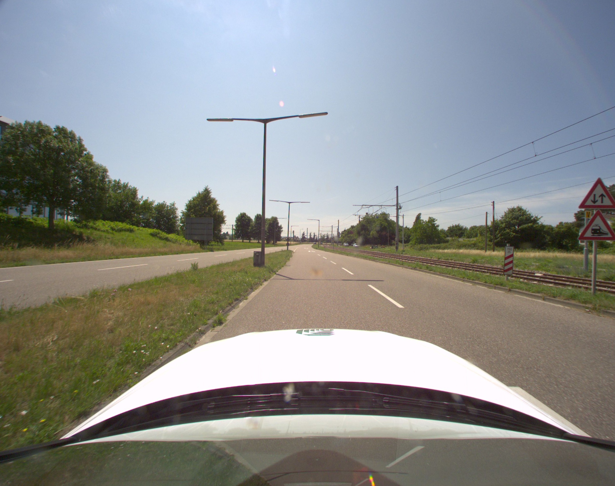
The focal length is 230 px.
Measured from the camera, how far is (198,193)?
1408 inches

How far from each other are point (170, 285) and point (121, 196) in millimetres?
56808

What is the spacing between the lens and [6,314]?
13.9 feet

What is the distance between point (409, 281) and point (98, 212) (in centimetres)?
2942

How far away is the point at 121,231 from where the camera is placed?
108ft

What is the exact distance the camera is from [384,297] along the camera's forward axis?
632 centimetres

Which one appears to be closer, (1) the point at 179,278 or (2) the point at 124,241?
(1) the point at 179,278

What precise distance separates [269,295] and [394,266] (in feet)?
36.2

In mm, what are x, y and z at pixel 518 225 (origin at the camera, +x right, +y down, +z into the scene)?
(45631, -3607, 50875)

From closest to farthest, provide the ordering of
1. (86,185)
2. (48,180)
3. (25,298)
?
(25,298), (48,180), (86,185)

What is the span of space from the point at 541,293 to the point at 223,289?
8.38 meters

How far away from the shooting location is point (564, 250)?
4498 centimetres

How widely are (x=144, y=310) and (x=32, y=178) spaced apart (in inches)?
1042

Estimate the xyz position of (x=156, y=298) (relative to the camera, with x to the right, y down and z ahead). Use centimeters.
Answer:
(-346, 125, 514)

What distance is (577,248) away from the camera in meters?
44.1

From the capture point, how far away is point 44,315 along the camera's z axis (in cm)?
376

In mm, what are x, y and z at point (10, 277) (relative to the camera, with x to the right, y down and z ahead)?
(-11151, 1303, 8501)

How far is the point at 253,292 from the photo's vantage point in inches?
285

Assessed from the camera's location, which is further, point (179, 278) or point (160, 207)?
point (160, 207)

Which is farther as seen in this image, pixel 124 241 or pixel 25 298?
pixel 124 241

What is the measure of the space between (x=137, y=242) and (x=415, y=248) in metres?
52.0

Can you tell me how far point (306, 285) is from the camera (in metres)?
8.08

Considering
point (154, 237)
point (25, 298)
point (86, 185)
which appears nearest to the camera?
point (25, 298)
